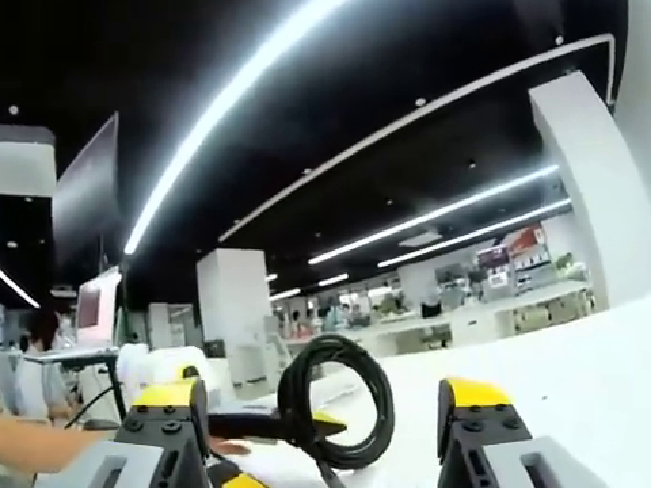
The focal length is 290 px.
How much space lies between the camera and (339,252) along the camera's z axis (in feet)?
17.09

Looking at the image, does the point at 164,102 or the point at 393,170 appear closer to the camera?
the point at 164,102

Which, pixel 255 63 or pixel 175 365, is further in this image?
pixel 255 63

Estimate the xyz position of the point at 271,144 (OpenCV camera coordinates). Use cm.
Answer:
(-58.6, -110.3, 299.8)

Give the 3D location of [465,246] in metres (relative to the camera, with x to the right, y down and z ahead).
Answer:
(2.447, 0.012, 4.594)

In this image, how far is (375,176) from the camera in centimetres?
387.8

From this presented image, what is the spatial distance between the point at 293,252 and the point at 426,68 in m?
4.01

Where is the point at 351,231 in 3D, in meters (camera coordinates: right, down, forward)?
(0.469, -0.231, 5.089)

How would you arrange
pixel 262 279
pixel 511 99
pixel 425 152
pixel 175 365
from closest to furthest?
1. pixel 175 365
2. pixel 511 99
3. pixel 425 152
4. pixel 262 279

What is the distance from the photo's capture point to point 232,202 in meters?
3.90

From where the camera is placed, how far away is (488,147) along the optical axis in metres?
3.27

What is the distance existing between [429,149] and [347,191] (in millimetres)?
1340

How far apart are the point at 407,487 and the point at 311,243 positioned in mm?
5115

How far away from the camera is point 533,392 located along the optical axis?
1.060 ft

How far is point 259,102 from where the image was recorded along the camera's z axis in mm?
2415

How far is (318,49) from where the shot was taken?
196.1 cm

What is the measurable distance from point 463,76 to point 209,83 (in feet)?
7.65

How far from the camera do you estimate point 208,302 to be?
469.1cm

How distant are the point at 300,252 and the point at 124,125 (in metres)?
3.84

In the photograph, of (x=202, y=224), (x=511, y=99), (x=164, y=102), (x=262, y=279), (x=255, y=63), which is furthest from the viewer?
(x=262, y=279)

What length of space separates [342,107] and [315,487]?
290.9cm

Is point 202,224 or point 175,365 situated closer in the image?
point 175,365

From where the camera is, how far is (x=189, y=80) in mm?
1909
